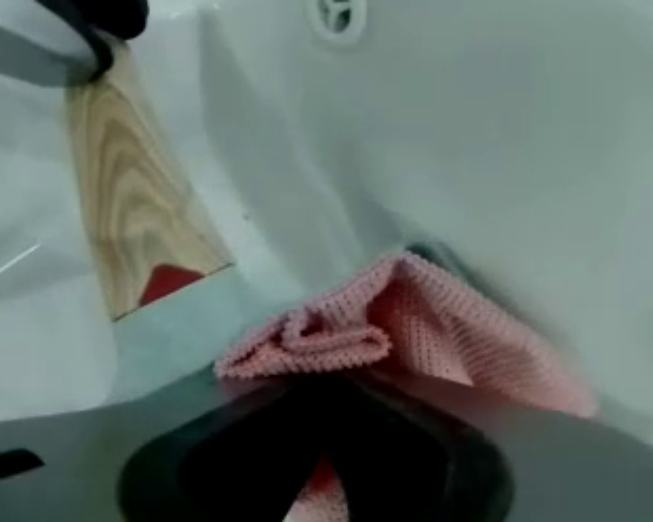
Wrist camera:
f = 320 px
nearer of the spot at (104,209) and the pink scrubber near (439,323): the spot at (104,209)
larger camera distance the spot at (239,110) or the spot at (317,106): the spot at (239,110)
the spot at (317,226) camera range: 15.6 cm
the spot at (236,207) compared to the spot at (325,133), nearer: the spot at (325,133)
